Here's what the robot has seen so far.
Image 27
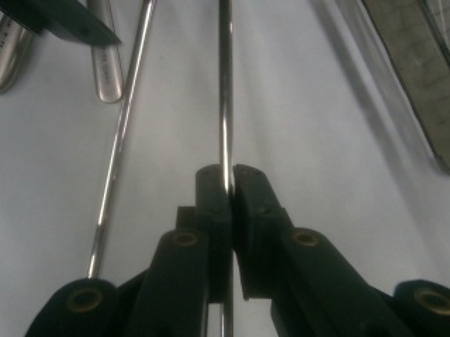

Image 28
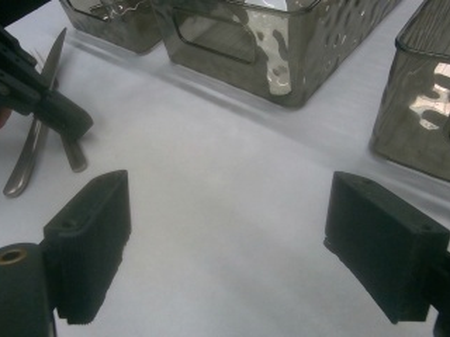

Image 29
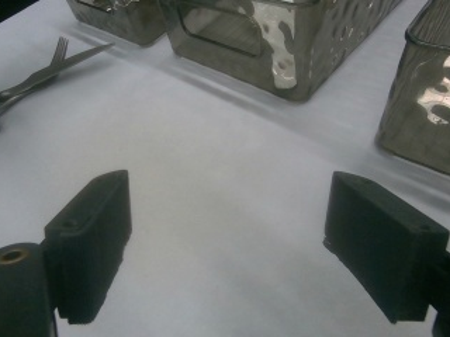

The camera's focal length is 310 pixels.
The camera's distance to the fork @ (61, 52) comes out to 34.1 centimeters.
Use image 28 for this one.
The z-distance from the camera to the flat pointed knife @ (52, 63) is 32.3 centimeters.
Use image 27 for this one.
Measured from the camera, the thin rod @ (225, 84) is 15.1 centimeters away.
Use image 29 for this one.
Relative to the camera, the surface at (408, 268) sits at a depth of 7.1 centimeters.
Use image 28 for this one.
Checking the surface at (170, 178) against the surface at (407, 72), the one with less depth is the surface at (407, 72).
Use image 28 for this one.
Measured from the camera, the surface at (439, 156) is 17.3 centimeters away.
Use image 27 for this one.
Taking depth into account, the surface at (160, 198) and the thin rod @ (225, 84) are 6.4 centimeters apart.
